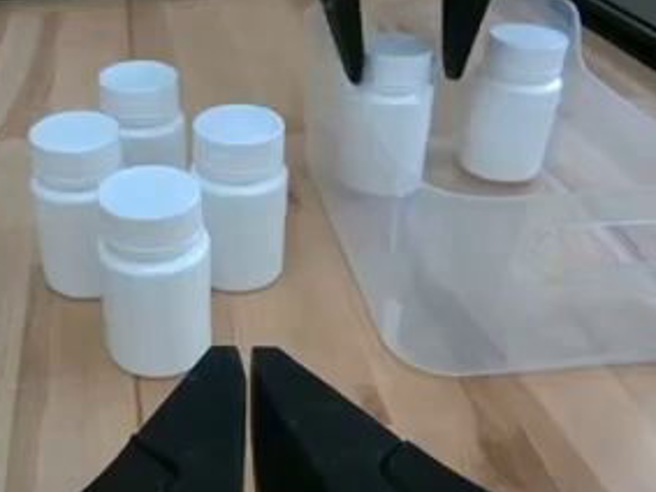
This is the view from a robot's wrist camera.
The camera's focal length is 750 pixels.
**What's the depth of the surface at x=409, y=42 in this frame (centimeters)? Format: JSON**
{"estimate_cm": 36.6}

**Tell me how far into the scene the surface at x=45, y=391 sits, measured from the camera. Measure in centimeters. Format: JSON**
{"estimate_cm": 26.3}

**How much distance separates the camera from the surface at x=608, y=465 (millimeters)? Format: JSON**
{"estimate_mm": 263}

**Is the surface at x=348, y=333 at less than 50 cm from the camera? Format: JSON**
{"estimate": true}

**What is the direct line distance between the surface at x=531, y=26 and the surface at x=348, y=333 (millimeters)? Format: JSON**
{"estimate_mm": 183}

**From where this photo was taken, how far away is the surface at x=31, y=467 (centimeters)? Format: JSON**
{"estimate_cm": 23.4}

